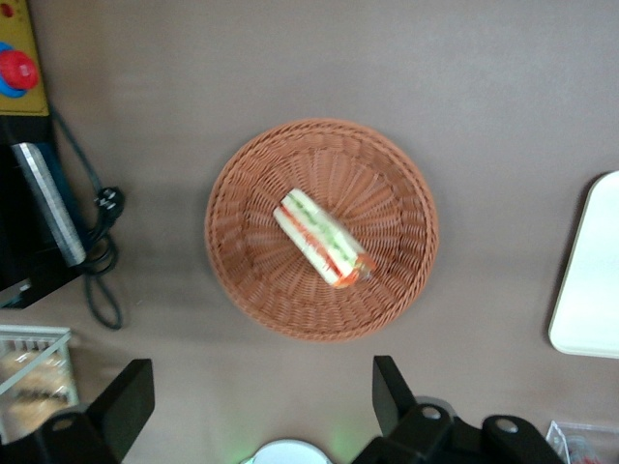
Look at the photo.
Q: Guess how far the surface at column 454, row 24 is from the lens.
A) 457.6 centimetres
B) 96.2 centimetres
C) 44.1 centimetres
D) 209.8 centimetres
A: C) 44.1 centimetres
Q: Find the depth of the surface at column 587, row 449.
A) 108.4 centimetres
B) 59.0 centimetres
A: B) 59.0 centimetres
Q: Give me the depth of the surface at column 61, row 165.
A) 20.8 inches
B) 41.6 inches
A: A) 20.8 inches
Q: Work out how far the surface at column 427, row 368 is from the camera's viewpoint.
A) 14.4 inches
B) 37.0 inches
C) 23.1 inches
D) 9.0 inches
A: C) 23.1 inches
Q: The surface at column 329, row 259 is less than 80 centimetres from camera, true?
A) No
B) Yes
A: B) Yes
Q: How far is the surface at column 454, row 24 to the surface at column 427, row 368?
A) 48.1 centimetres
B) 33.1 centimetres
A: A) 48.1 centimetres
